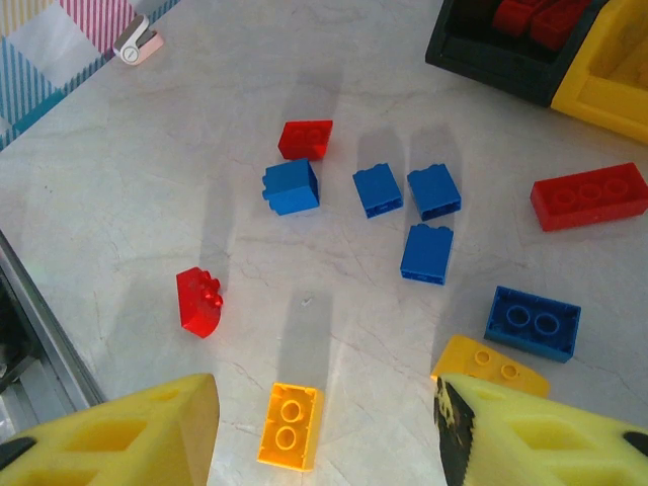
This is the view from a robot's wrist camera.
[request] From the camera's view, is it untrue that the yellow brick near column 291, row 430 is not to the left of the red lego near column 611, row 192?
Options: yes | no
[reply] yes
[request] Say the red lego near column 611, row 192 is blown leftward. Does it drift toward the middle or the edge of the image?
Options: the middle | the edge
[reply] the middle
